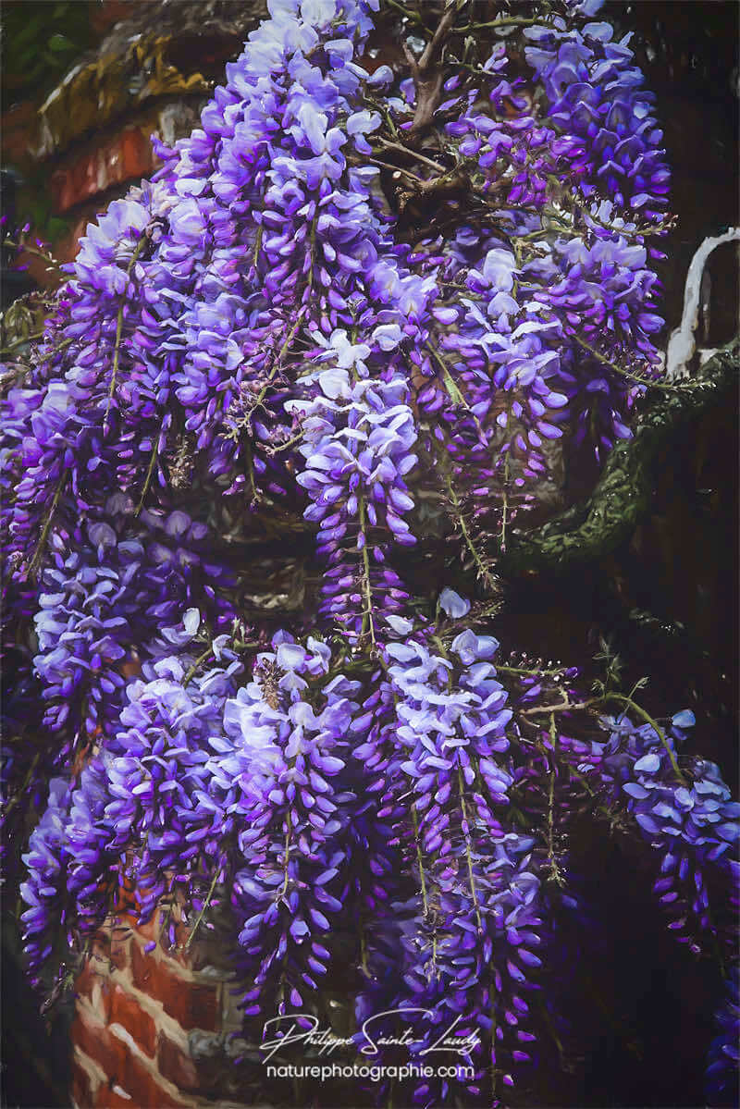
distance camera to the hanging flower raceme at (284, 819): 774 mm
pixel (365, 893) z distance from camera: 797 mm
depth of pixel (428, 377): 786 mm
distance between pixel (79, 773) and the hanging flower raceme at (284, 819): 185 mm
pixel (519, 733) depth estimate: 796 mm
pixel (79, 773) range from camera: 853 mm
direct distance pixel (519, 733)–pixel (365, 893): 162 mm
